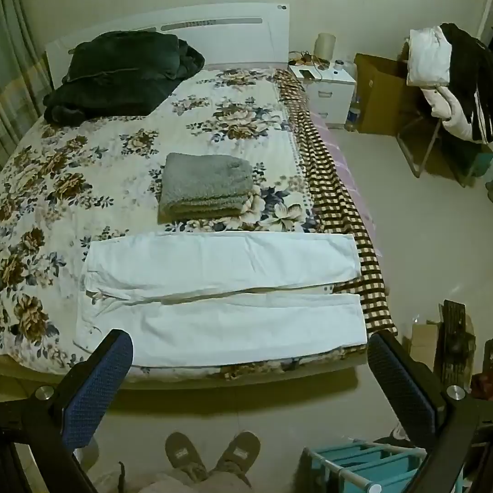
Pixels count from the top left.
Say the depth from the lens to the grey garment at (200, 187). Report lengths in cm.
86.6 cm

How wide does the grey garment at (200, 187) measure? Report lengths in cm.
29.1 cm

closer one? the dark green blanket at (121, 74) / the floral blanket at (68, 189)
the floral blanket

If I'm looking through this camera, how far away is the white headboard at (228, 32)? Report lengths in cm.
154.4 cm

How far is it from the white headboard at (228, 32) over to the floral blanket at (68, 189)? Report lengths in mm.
1518 mm

